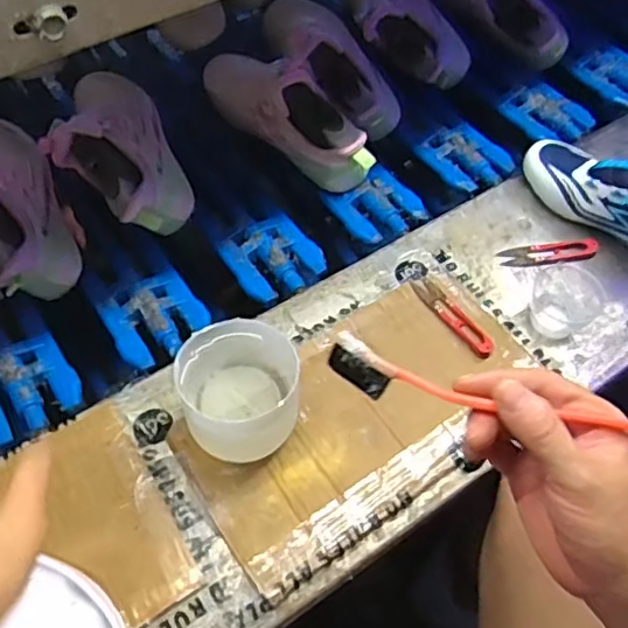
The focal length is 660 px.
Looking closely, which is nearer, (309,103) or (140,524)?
(140,524)

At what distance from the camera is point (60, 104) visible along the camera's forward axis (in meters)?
0.833

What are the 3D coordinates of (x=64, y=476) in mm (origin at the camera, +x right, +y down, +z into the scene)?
(-200, 131, 527)

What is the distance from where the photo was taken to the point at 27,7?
0.331 meters

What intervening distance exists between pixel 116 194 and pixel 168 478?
0.289 meters

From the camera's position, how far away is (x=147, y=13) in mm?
371

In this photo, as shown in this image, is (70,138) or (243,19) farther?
(243,19)

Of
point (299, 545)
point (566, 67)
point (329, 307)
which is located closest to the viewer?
point (299, 545)

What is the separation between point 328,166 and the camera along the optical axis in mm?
707

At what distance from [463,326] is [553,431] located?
0.287 meters

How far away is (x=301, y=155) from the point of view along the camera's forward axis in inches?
28.42

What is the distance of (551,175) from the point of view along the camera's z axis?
684 millimetres

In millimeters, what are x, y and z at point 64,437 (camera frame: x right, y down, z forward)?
(-206, 102, 542)

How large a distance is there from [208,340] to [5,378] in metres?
0.225

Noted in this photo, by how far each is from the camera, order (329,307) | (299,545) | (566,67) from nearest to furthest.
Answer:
(299,545)
(329,307)
(566,67)

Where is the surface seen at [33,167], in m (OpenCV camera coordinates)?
(-0.298, -0.156, 0.698)

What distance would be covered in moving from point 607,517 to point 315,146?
490 mm

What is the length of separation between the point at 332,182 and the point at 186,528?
15.53 inches

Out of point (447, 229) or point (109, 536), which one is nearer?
point (109, 536)

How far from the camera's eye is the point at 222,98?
794 millimetres

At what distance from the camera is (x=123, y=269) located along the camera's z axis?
2.283ft

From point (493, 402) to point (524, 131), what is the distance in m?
0.576

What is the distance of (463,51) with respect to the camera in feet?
2.750
